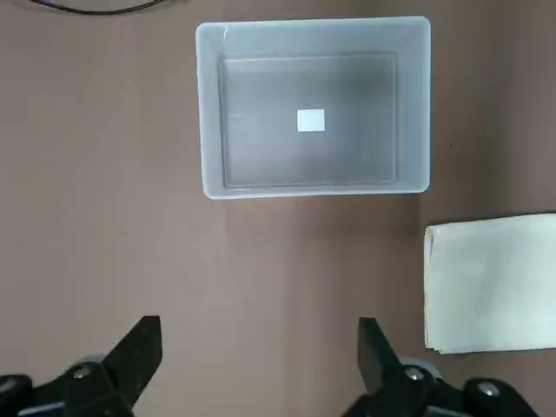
**How much distance separates the camera from the surface at column 105, row 23, in cm? No need to be exact.**
55 centimeters

**What's the distance to the box near column 209, row 112 from the camera position, in cm? No need to be exact.**
51 centimeters

**how far away is the surface at column 179, row 221 from the camera in this shot
In cm, please. No need to be exact.**
58 centimeters

**what is distance of the surface at column 225, row 169 to the camera
In cm, please. No need to be exact.**
57 centimeters

**How far does the camera sit from the surface at column 245, row 83, in cm? No need to be exact.**
56 centimeters

